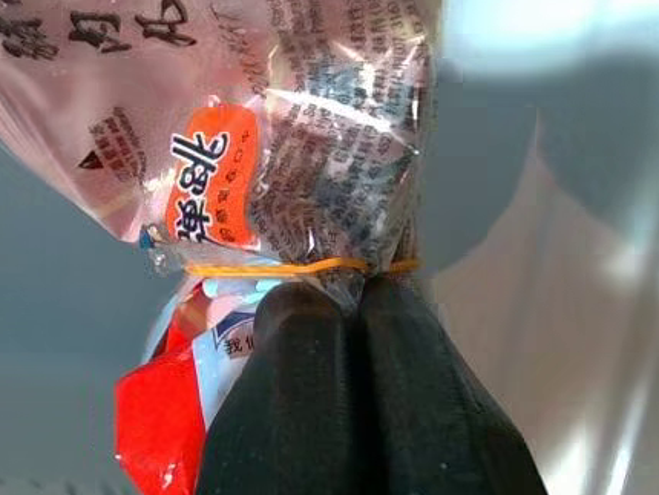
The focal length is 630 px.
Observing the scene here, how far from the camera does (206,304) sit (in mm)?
108

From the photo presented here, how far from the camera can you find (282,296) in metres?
0.090

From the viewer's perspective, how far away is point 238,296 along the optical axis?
4.05 inches

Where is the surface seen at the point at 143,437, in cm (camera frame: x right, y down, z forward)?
(-3.2, 3.3, 10.6)

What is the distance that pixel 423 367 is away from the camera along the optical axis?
7.0cm

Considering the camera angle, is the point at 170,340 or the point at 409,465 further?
the point at 170,340

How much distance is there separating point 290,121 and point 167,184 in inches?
0.95

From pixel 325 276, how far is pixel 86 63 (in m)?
0.049

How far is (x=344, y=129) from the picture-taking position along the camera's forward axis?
0.319 ft

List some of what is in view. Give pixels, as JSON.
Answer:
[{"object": "clear pink snack bag", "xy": [245, 91]}]

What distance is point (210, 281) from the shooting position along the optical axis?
0.105 m

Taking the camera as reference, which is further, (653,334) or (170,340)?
(653,334)

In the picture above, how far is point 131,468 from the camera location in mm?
106

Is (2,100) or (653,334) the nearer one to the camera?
(2,100)

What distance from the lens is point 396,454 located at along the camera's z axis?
0.207 feet

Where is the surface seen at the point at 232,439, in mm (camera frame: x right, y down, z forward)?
(-10, 19, 63)
